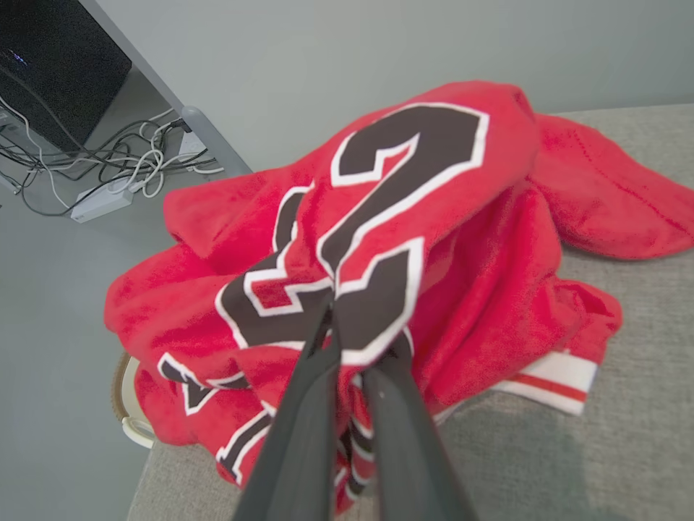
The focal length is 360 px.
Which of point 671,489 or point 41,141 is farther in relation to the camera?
point 41,141

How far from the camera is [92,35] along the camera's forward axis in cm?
113.6

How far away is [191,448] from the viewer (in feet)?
0.56

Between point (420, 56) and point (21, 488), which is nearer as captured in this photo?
point (420, 56)

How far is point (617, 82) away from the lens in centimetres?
35.7

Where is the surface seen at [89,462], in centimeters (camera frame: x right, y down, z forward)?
(-44.4, 34.9, 61.8)

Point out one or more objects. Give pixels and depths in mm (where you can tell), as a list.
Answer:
- garment (475,239)
- grey cloth-covered table (693,405): 111 mm
- white-and-red ribbed hem (552,375)

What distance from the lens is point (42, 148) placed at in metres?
1.09

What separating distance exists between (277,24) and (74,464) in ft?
2.55

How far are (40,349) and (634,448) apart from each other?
41.49 inches

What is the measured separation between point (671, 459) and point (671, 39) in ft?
1.29

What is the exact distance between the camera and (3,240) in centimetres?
110.6

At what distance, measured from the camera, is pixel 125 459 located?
0.60 meters

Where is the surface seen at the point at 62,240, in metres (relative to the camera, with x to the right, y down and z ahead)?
(-0.780, -0.054, 0.984)

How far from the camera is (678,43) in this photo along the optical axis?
1.011 feet

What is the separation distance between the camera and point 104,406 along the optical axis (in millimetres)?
669

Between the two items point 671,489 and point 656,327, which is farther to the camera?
point 656,327

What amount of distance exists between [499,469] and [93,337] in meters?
0.87
